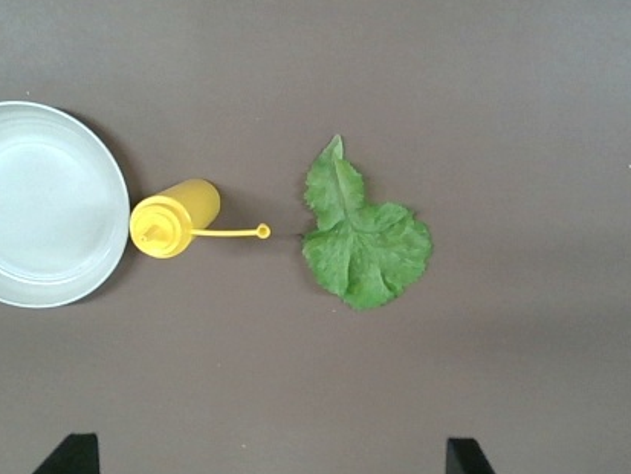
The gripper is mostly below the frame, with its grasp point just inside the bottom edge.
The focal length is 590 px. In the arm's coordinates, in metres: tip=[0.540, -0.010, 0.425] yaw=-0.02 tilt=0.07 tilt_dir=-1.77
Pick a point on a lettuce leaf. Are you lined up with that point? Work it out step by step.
Lettuce leaf: pixel (365, 249)
Where the gripper would land: (306, 217)
Offset right in the picture: about 0.058 m
Offset up in the picture: about -0.031 m
Picture right, in the arm's axes = (cos(yaw), sin(yaw)) = (cos(-0.02), sin(-0.02)) = (1.000, -0.020)
Picture up, in the arm's axes = (-sin(yaw), cos(yaw)) = (0.020, 1.000)
Move = offset right * picture right + offset up * picture up = 0.058 * (1.000, -0.020) + (-0.031) * (0.020, 1.000) = (0.057, -0.032) m
Target = tip + move = (0.540, -0.010) + (0.057, -0.032) = (0.597, -0.042) m
Length of the move = sqrt(0.057^2 + (-0.032)^2) = 0.065 m
Lined up (within 0.02 m)? 0.065 >= 0.02, so no
